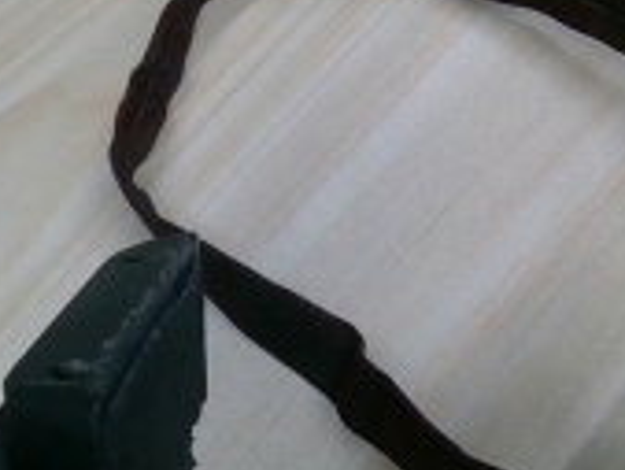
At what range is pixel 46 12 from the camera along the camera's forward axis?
0.666ft

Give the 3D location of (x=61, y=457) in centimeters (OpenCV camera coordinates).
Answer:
(-2.1, 1.9, 7.0)

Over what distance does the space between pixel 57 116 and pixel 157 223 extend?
41 mm

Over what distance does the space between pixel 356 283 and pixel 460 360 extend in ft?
0.09

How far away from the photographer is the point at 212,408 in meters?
0.15

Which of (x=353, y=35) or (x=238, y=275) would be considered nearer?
(x=238, y=275)

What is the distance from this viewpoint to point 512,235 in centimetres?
16.2

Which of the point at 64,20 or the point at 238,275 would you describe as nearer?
the point at 238,275

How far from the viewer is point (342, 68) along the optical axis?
185 millimetres

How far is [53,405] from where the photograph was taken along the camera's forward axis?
6.9 centimetres

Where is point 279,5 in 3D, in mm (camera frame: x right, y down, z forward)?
(-8, -55, 195)

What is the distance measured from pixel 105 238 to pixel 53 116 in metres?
0.04

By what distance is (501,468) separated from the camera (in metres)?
0.14

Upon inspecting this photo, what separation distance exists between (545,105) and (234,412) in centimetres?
9.3

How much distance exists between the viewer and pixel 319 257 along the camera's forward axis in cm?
16.6

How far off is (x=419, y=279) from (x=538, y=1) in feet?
0.24

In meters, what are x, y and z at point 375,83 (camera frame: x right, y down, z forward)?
(0.015, -0.034, 0.182)

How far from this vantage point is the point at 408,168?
172 millimetres

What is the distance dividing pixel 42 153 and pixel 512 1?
0.11m

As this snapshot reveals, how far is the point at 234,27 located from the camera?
19.4 centimetres
